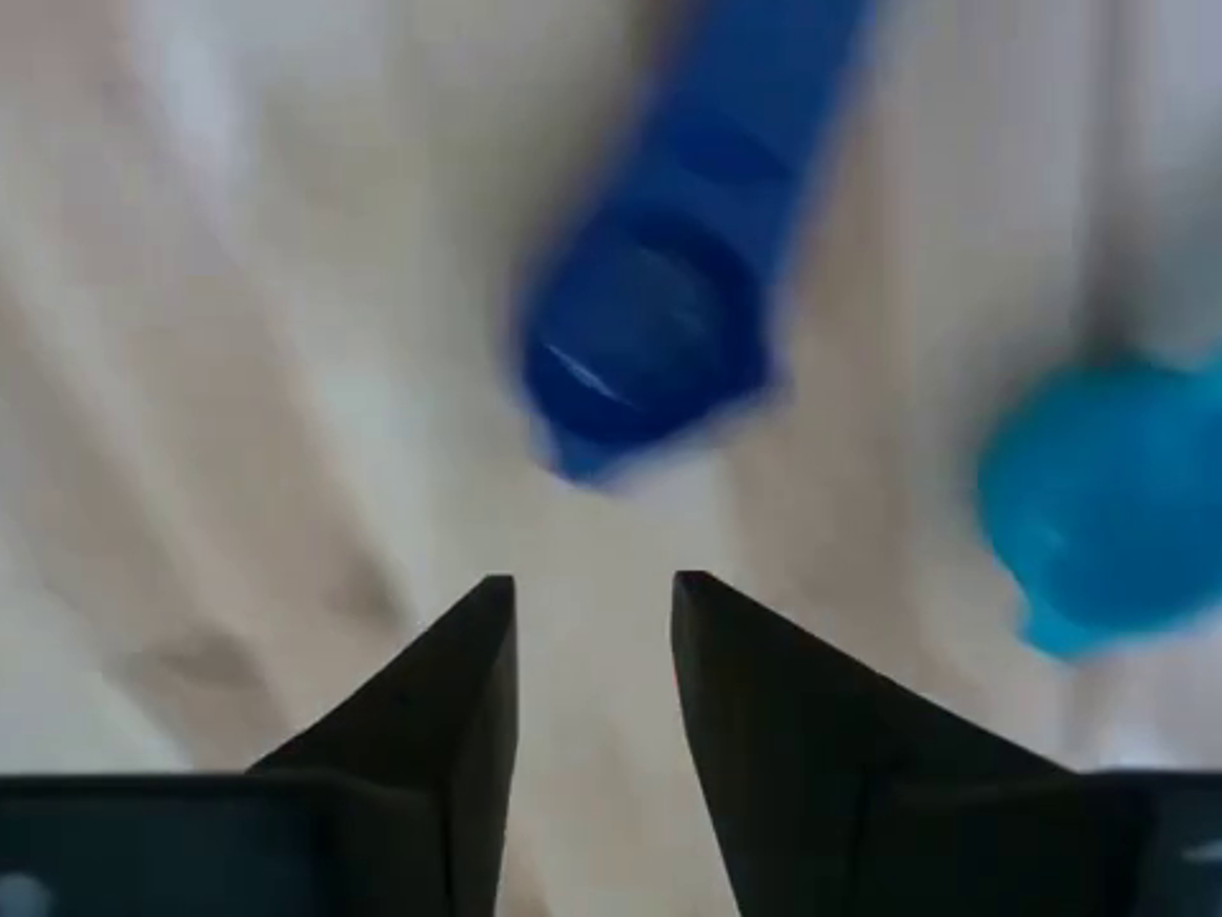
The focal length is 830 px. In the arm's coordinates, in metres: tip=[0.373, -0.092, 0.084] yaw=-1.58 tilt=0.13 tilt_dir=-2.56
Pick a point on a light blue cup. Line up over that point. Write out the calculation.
Light blue cup: at (1151, 459)
Going straight down, the gripper lands at: (544, 419)
Gap right in the image ≈ 0.136 m
Gap up in the image ≈ -0.015 m
Image right, in the arm's axes = (cos(yaw), sin(yaw)) = (cos(-1.58), sin(-1.58)) = (-0.009, -1.000)
Image up, in the arm's axes = (-sin(yaw), cos(yaw)) = (1.000, -0.009)
Move = gap right * image right + gap up * image up = 0.136 * (-0.009, -1.000) + (-0.015) * (1.000, -0.009) = (-0.016, -0.136) m
Target = tip + move = (0.373, -0.092) + (-0.016, -0.136) = (0.357, -0.228) m
Distance to move = sqrt((-0.016)^2 + (-0.136)^2) = 0.137 m
Already lined up (within 0.02 m)? 0.137 >= 0.02, so no
